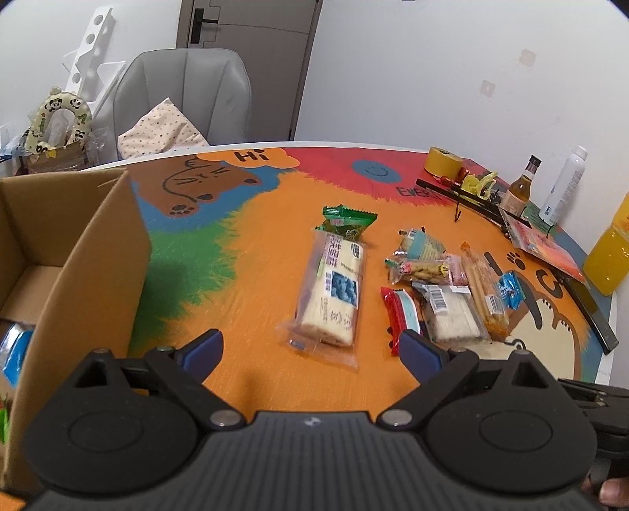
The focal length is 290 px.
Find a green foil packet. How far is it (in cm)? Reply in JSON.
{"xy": [346, 219], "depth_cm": 28.8}
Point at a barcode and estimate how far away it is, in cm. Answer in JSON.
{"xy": [437, 299], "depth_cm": 24.7}
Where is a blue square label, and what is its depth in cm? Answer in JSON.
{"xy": [332, 293], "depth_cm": 22.7}
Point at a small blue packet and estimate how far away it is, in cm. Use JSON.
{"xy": [510, 290], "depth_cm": 27.3}
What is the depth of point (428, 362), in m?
0.106
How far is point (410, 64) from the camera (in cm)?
97.8
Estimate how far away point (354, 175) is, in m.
0.470
